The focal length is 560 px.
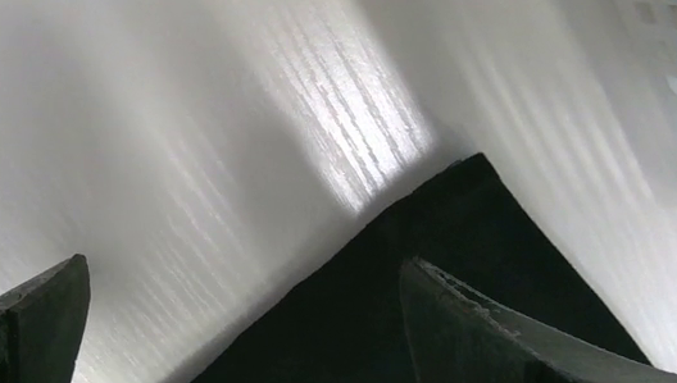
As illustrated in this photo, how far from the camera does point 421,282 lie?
5.21 inches

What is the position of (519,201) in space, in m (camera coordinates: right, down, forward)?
(0.053, 0.003, 0.173)

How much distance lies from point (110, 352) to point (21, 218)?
0.046m

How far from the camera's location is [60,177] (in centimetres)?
13.7

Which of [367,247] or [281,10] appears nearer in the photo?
[281,10]

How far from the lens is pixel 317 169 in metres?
0.154

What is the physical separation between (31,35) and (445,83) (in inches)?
4.32

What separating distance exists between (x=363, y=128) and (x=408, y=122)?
0.042 feet

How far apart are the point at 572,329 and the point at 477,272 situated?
0.040 metres

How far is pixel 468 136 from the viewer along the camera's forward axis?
0.537 feet

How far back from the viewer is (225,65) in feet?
0.466

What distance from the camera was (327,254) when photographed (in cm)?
16.0

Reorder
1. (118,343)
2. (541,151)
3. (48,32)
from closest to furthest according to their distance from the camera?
(48,32) < (118,343) < (541,151)

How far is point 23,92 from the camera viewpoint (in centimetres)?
13.0

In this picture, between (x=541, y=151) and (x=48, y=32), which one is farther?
(x=541, y=151)

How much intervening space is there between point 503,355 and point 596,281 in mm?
109

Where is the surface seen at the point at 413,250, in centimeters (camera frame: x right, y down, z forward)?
(2.1, 1.7, 16.7)

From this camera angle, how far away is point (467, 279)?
0.174 m

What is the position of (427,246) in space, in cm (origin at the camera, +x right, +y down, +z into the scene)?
(2.5, 1.6, 16.8)

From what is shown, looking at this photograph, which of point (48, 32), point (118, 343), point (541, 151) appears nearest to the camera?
point (48, 32)

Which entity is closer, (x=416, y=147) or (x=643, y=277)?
(x=416, y=147)

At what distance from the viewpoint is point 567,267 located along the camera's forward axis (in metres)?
0.181
